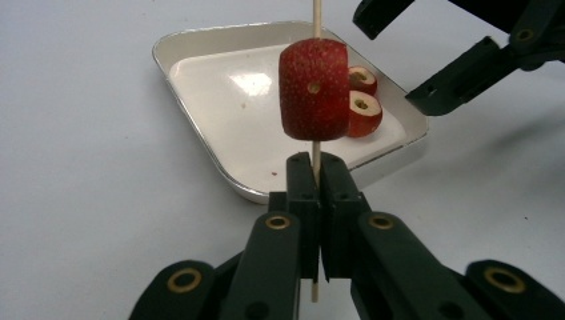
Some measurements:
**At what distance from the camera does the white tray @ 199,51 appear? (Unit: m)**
roughly 0.214 metres

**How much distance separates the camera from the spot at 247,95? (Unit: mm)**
roughly 197 millimetres

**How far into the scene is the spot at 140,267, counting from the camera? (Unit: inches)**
roughly 4.6 inches

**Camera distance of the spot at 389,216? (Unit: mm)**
roughly 70 millimetres

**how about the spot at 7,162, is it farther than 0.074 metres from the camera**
yes

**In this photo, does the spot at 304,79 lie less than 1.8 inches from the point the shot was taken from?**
no

